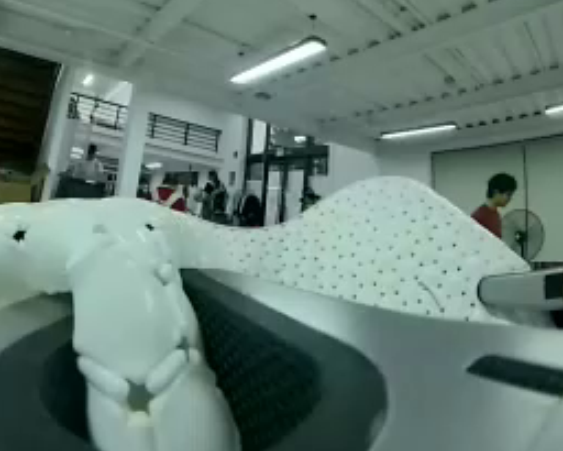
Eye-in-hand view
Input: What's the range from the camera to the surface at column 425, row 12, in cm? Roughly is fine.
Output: 242
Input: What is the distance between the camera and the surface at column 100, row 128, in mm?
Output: 4027
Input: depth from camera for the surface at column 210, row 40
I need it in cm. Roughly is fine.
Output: 291
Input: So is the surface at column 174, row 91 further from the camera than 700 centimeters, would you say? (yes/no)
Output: No
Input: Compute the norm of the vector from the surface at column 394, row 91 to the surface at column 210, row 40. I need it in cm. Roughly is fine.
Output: 256
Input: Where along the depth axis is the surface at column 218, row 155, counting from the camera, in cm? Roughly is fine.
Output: 553
